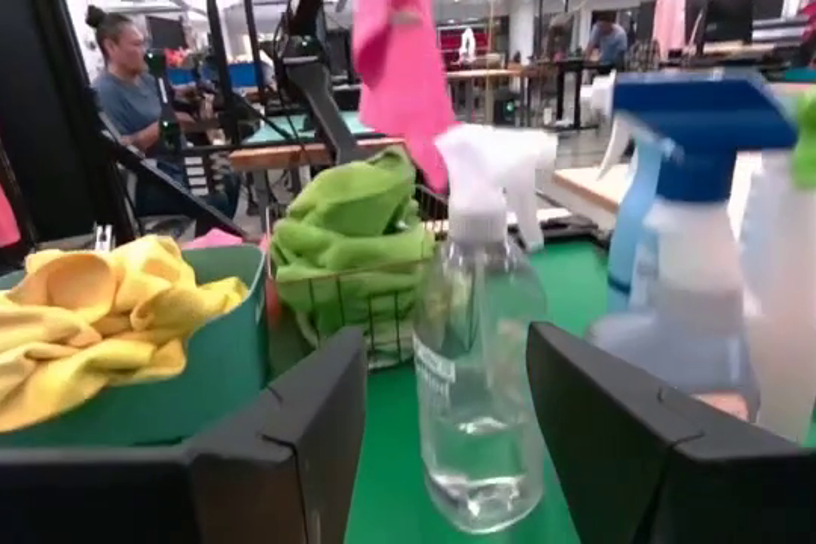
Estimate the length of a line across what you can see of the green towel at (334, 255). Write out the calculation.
Real span ≈ 14.8 cm
Endpoints: (275, 272), (427, 230)
Span in the image = √((427 − 275)² + (272 − 230)²) = 158 px
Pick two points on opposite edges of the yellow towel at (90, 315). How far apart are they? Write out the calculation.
Real span ≈ 10.9 cm
Endpoints: (68, 253), (114, 384)
Span in the image = √((114 − 68)² + (384 − 253)²) = 139 px
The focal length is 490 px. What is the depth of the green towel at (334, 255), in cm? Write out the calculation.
Depth = focal length × real span / span in the image = 490 × 14.8 / 158 = 45.9 cm
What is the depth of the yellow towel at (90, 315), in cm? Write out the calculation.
Depth = focal length × real span / span in the image = 490 × 10.9 / 139 = 38.4 cm
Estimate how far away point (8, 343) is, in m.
0.371
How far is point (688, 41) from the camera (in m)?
3.832
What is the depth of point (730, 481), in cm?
5.0
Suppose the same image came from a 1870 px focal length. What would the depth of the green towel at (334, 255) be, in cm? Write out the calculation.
Depth = focal length × real span / span in the image = 1870 × 14.8 / 158 = 175.2 cm
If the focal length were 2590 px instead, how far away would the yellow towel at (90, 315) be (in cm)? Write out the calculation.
Depth = focal length × real span / span in the image = 2590 × 10.9 / 139 = 203.1 cm
